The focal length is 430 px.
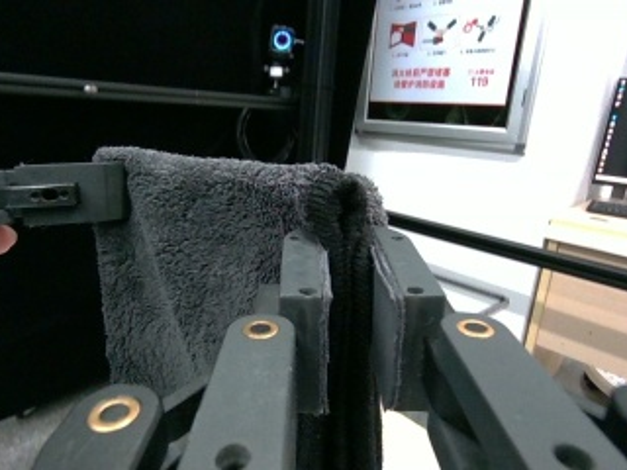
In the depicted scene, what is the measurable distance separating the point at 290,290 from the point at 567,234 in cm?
134.8

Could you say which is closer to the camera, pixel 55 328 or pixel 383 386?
pixel 383 386

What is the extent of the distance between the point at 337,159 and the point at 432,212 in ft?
1.27

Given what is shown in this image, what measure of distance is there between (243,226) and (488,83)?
1368 millimetres

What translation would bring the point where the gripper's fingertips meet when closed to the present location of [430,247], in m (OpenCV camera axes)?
(0.413, 0.039, 1.431)

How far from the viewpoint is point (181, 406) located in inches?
2.56

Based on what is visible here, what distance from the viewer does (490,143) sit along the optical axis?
4.324 ft

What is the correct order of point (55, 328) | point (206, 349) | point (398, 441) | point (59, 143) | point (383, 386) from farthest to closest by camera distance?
point (55, 328)
point (59, 143)
point (398, 441)
point (206, 349)
point (383, 386)

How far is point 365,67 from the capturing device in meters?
1.56

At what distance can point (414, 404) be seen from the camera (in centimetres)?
8.2

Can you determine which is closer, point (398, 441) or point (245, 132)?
point (398, 441)

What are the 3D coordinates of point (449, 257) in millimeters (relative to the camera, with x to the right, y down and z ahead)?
(476, 79, 1498)

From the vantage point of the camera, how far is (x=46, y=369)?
124.4cm

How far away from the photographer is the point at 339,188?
0.10m

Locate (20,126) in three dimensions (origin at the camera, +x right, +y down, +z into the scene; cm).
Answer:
(-67.7, -25.1, 96.6)

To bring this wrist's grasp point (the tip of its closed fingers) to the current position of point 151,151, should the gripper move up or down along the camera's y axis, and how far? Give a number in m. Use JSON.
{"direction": "up", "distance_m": 0.040}

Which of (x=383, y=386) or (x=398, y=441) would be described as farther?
(x=398, y=441)

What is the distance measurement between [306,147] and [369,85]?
0.35 metres

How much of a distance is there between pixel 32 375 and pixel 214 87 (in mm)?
1006

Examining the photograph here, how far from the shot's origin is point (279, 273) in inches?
4.66

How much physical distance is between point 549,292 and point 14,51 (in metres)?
1.55

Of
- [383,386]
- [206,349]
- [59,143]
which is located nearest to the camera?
[383,386]

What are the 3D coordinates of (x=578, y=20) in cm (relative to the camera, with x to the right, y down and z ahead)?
(75.2, -60.8, 120.8)

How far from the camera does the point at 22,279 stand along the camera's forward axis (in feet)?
3.66

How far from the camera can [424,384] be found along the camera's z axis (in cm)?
8.0

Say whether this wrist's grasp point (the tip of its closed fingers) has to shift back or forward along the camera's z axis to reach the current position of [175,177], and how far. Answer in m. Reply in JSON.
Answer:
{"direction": "forward", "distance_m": 0.049}

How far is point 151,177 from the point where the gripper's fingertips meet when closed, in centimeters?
9.3
